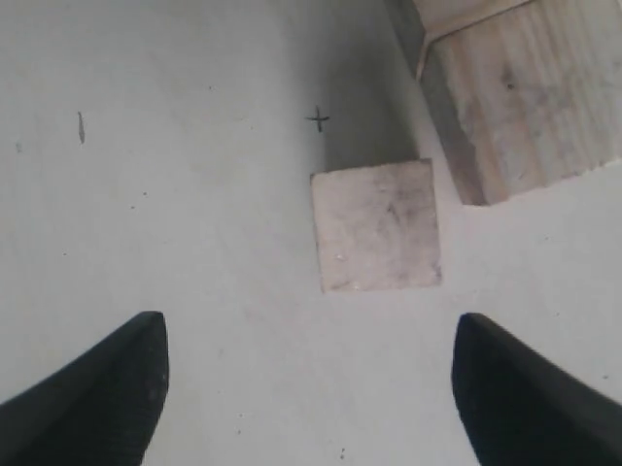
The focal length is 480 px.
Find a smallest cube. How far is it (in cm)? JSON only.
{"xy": [376, 223], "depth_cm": 15.1}
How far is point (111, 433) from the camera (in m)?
0.086
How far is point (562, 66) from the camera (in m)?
0.130
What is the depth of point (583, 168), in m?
0.130
